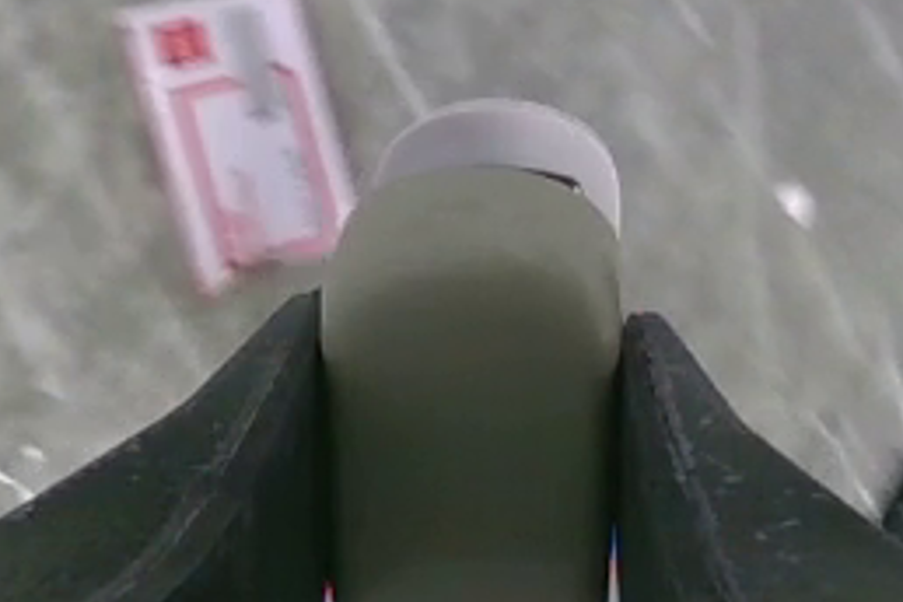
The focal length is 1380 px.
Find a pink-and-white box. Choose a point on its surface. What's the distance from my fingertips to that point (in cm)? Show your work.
Where the fingertips would meet: pixel (487, 340), depth ≈ 14.9 cm
Pink-and-white box: pixel (222, 61), depth ≈ 31.2 cm
Forward = object depth - fingertip depth = 31.2 - 14.9 = 16.3 cm
Right of the fingertips ≈ -6.7 cm
Down from the fingertips ≈ -4.4 cm
Distance = sqrt(forward^2 + right^2 + down^2) = sqrt(16.3^2 + (-6.7)^2 + (-4.4)^2) = 18.2 cm
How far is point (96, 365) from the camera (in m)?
0.311
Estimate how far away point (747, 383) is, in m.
0.368
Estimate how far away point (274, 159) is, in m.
0.315
